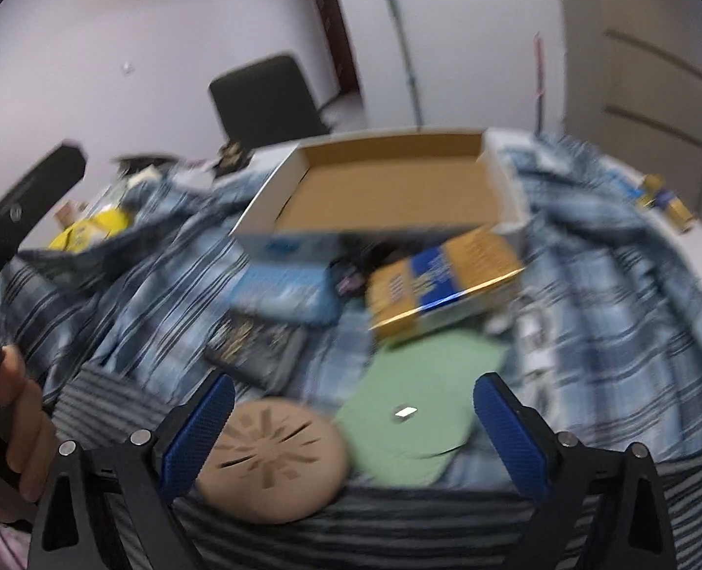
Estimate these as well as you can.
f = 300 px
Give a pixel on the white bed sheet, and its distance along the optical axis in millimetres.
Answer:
I don't see the white bed sheet anywhere in the frame.
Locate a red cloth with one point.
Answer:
I can't tell, because I don't see any red cloth.
Give a pixel on a green sheet, and its distance along the optical axis in millimetres.
Answer:
[421, 393], 158 millimeters
